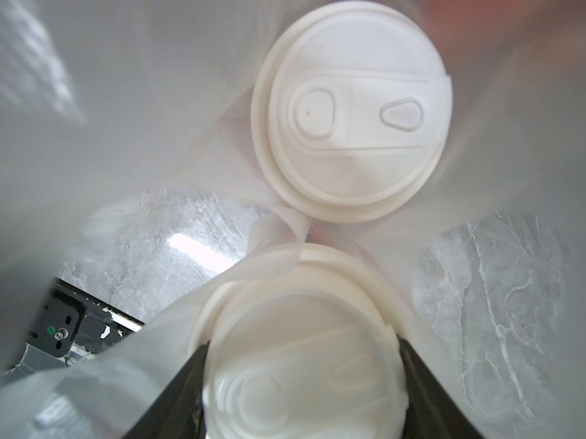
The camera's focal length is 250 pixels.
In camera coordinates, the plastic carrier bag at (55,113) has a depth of 27.9 cm.
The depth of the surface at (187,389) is 8.0 cm.
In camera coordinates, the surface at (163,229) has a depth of 29.3 cm.
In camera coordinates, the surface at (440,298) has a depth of 30.1 cm.
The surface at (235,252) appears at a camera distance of 29.5 cm.
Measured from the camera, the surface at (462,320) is 30.4 cm away.
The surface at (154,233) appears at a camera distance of 29.4 cm.
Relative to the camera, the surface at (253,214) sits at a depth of 28.9 cm.
